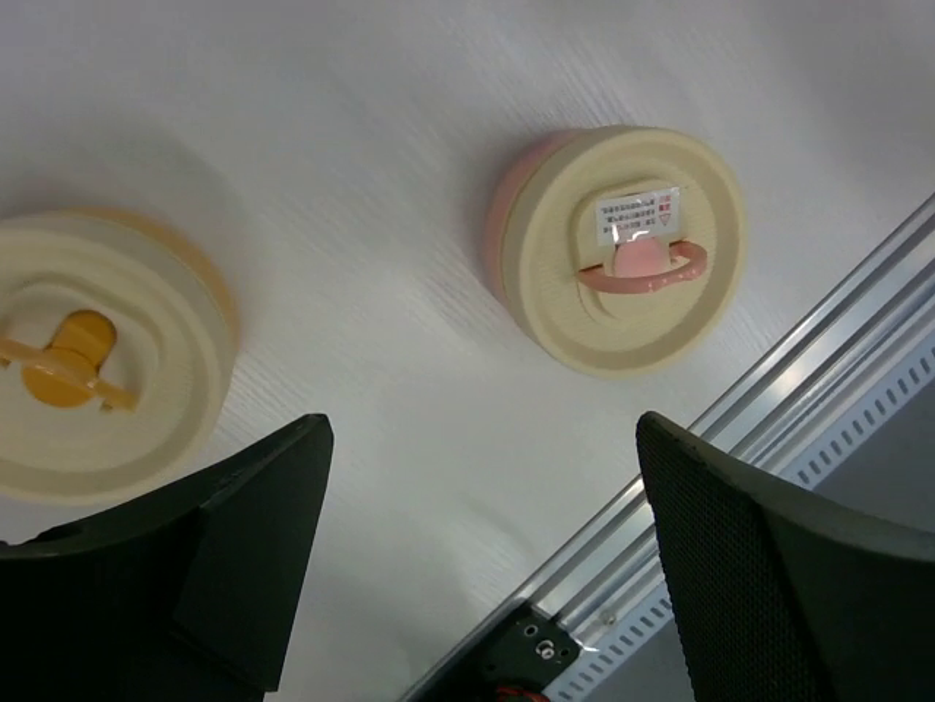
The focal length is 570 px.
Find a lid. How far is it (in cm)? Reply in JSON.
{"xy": [615, 315], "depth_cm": 26.6}
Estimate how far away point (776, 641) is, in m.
0.08
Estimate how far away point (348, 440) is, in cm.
32.6
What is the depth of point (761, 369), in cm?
38.5
